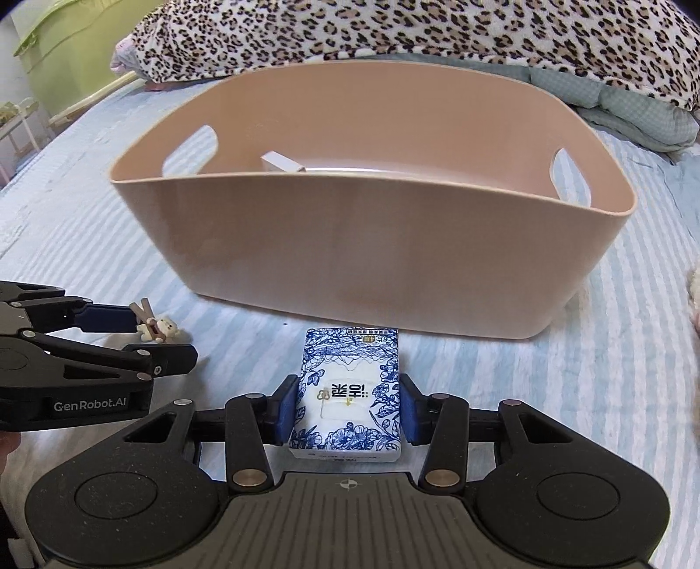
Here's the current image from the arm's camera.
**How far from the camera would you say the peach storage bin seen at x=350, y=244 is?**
13.6 cm.

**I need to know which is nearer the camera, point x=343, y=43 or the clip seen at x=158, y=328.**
It looks like the clip seen at x=158, y=328 is nearer.

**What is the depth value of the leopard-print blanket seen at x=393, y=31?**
39.3 cm or so.

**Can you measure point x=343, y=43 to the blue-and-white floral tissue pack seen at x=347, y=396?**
I get 59.0 cm.

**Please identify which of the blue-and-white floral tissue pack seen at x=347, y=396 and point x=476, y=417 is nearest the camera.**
The nearer one is point x=476, y=417.

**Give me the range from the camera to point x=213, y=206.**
13.0 cm from the camera.

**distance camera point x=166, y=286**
Close to 23.0 cm.

